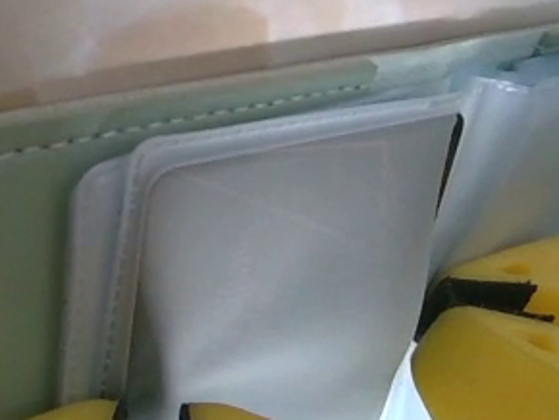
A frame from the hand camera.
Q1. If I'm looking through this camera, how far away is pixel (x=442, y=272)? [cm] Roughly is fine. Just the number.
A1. 14

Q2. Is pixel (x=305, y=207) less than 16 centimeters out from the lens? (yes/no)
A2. yes

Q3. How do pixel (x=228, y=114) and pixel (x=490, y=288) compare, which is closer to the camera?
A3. pixel (x=228, y=114)

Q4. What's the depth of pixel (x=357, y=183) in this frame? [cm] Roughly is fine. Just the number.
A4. 11

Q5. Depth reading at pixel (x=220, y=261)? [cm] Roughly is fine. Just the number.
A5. 10

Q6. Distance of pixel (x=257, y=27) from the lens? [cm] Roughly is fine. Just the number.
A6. 9

